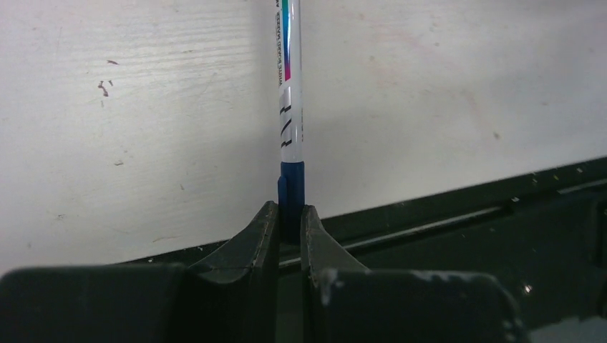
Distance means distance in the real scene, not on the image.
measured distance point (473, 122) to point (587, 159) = 13.0cm
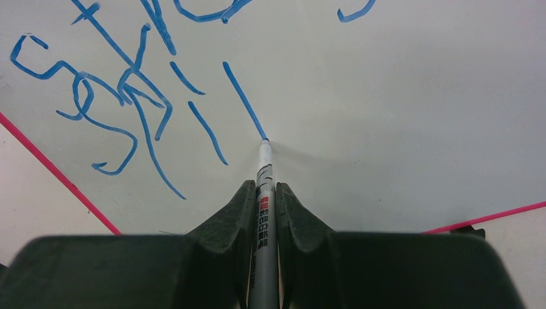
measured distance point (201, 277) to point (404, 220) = 22.6cm
